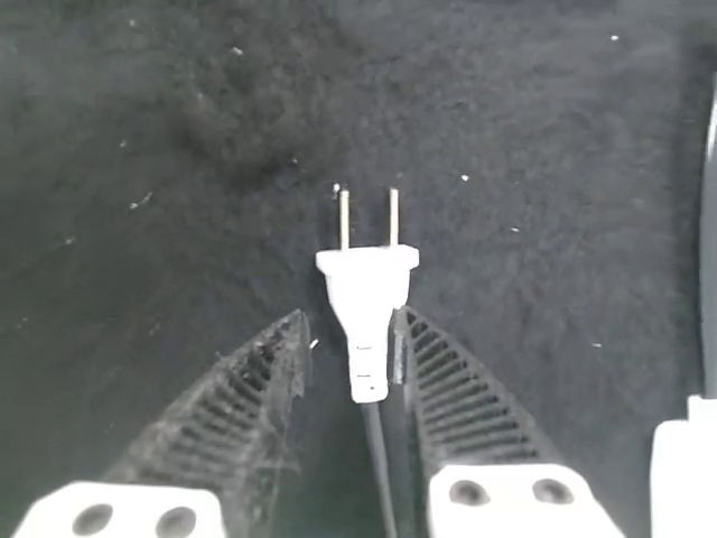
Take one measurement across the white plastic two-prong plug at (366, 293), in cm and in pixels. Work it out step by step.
True span ≈ 2.0 cm
Edges: (331, 303), (409, 282)
Apparent span = √((409 - 331)² + (303 - 282)²) = 81 px
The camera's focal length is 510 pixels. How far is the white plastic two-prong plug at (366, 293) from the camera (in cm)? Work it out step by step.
Distance = focal length · true span / apparent span = 510 · 2.0 / 81 = 12.6 cm
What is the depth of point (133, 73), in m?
0.123
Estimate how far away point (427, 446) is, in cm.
8.5
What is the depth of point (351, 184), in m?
0.131
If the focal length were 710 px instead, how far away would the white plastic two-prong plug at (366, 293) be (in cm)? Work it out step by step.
Distance = focal length · true span / apparent span = 710 · 2.0 / 81 = 17.5 cm
